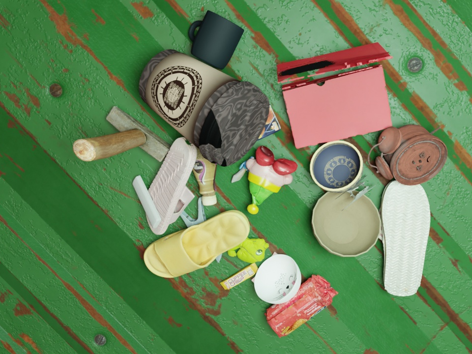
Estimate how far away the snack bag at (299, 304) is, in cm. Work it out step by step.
Edges: (270, 327), (329, 283)
Physical span ≈ 17.0 cm
Span in the image = sqrt((329 - 270)^2 + (327 - 283)^2) = 74 px
Focal length ≈ 450 px
Distance = focal length * physical span / span in the image = 450 * 17.0 / 74 = 103.4 cm
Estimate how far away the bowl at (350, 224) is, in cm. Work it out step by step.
Edges: (311, 224), (380, 224)
Physical span ≈ 15.3 cm
Span in the image = 380 - 311 = 69 px
Distance = focal length * physical span / span in the image = 450 * 15.3 / 69 = 99.8 cm
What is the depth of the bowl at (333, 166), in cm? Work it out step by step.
Edges: (309, 165), (363, 165)
Physical span ≈ 11.7 cm
Span in the image = 363 - 309 = 54 px
Distance = focal length * physical span / span in the image = 450 * 11.7 / 54 = 97.5 cm
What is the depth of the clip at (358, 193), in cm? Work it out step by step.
Edges: (342, 209), (373, 185)
Physical span ≈ 8.5 cm
Span in the image = sqrt((373 - 342)^2 + (209 - 185)^2) = 39 px
Distance = focal length * physical span / span in the image = 450 * 8.5 / 39 = 98.1 cm
